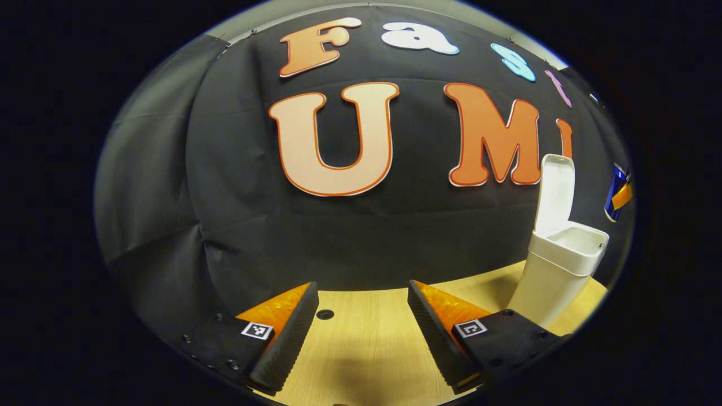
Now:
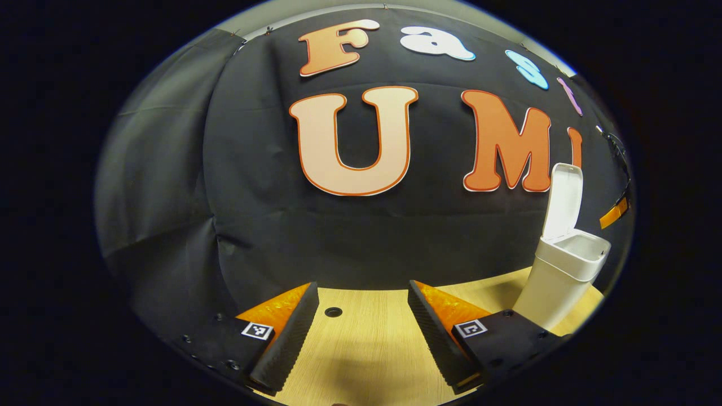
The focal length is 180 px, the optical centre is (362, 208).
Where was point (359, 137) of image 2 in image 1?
[340, 136]
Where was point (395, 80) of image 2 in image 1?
[376, 76]
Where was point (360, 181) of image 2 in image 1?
[342, 180]
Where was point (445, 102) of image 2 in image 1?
[427, 96]
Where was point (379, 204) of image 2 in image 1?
[364, 204]
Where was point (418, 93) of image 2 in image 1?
[399, 88]
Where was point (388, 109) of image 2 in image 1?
[368, 105]
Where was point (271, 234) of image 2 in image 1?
[257, 238]
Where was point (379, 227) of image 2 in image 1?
[365, 227]
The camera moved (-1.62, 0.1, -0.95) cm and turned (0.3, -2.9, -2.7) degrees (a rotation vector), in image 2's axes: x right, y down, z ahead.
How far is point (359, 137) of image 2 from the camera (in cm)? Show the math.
In image 1: (340, 136)
Lens distortion: too large to triangulate
Depth ≈ 40.1 cm
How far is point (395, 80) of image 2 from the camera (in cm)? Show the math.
In image 1: (376, 76)
Lens distortion: too large to triangulate
Depth ≈ 33.8 cm
